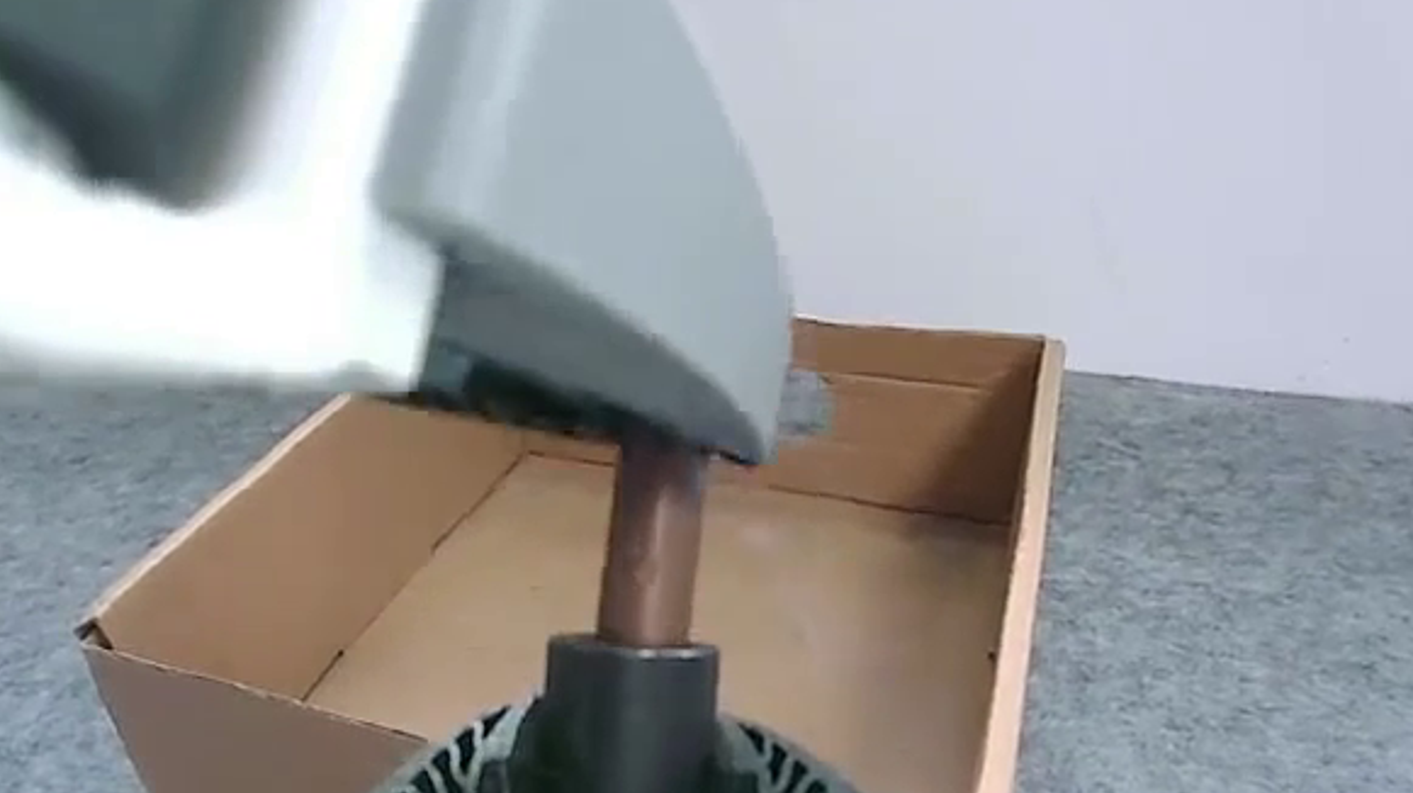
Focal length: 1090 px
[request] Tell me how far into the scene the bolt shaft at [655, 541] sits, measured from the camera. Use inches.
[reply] 4.6
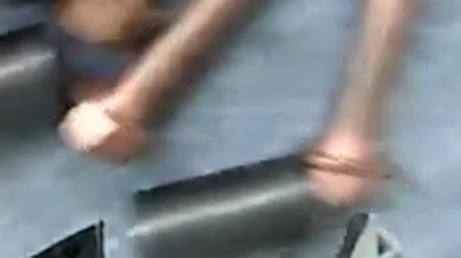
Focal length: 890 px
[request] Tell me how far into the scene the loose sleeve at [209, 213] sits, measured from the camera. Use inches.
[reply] 6.8
